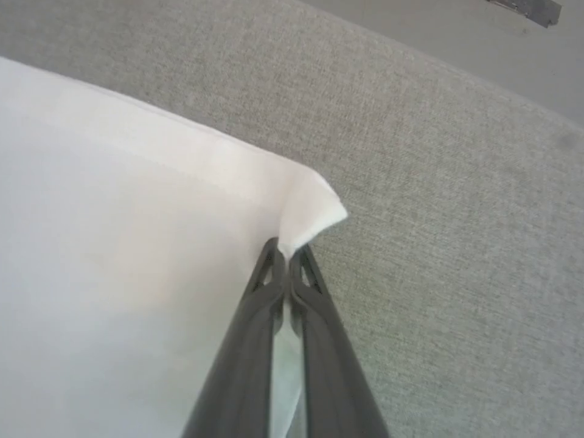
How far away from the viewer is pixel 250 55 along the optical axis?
122 mm

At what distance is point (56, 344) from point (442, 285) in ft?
0.48

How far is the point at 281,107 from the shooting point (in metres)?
0.12

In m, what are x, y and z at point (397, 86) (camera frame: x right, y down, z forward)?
(0.045, -0.056, 0.128)

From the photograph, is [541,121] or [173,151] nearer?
[173,151]

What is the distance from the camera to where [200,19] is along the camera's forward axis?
0.396 feet

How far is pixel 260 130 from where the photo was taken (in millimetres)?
118

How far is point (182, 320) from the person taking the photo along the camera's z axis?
10.8cm

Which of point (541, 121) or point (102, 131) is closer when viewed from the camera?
point (102, 131)

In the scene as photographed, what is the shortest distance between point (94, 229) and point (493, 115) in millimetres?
171

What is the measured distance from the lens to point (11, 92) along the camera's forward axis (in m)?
0.11

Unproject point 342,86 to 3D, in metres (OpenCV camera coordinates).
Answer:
(0.021, -0.055, 0.124)

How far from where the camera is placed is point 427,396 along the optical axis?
11.0cm

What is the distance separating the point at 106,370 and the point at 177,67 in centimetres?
12.1

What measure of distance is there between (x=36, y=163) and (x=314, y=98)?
0.11 m

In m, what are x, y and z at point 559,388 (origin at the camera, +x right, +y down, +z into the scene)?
(0.104, 0.066, 0.116)

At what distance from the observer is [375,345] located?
111 millimetres

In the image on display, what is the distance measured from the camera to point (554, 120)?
135 mm

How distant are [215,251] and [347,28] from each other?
0.11 m

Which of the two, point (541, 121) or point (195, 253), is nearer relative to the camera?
point (195, 253)

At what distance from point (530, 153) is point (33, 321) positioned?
0.693ft
